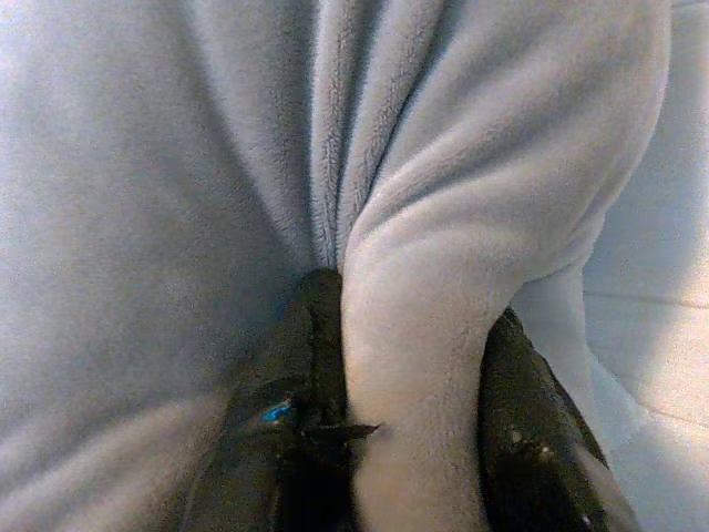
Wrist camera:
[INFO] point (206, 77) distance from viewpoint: 81 mm
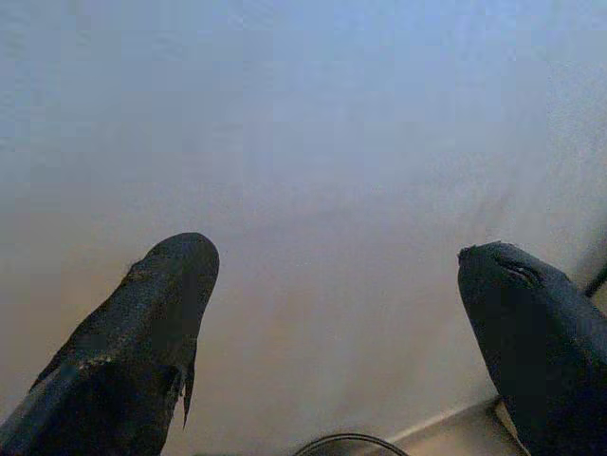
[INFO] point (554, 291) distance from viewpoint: 70 mm
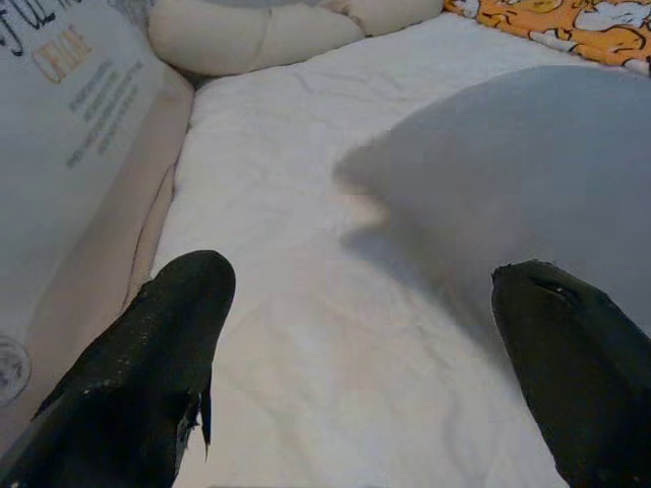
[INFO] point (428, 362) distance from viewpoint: 318 mm
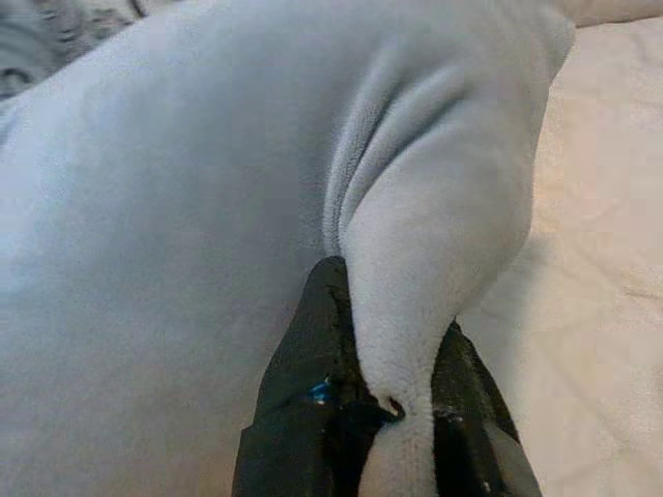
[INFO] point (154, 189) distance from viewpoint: 95 mm
